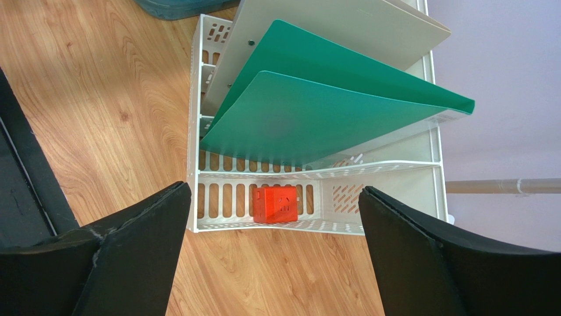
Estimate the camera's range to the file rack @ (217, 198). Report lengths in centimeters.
Roughly 48.7 cm from the viewpoint.
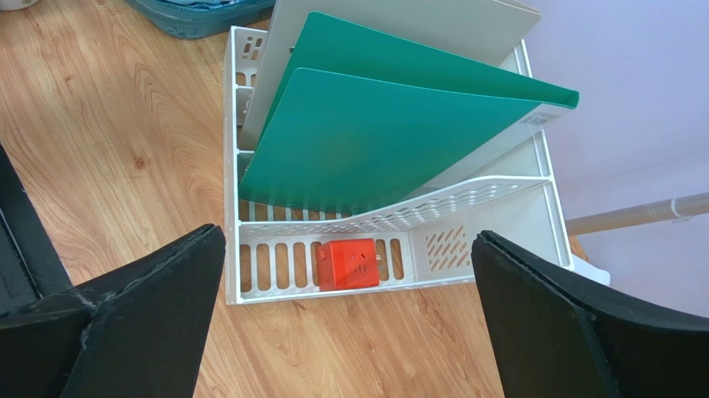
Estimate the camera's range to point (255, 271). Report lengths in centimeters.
Roughly 51.8 cm from the viewpoint.
